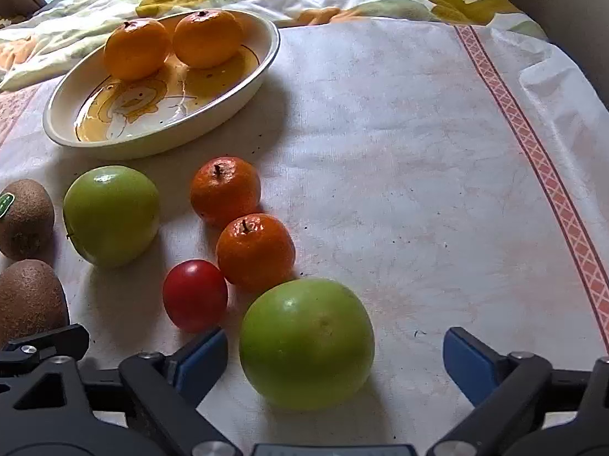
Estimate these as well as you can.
Looking at the large green apple seen at (306, 345), how wide is it? In cm, please. Answer: about 4.9 centimeters
Tell me how far into the scene the large green apple seen at (306, 345) sits, measured from the camera. In cm, please. Answer: about 13.3 centimeters
The brown kiwi seen at (22, 221) and the large green apple seen at (306, 345): distance? In cm, please. Answer: about 19.3 centimeters
I want to know how far the brown kiwi seen at (22, 221) is from the camera. In cm, please. Answer: about 19.5 centimeters
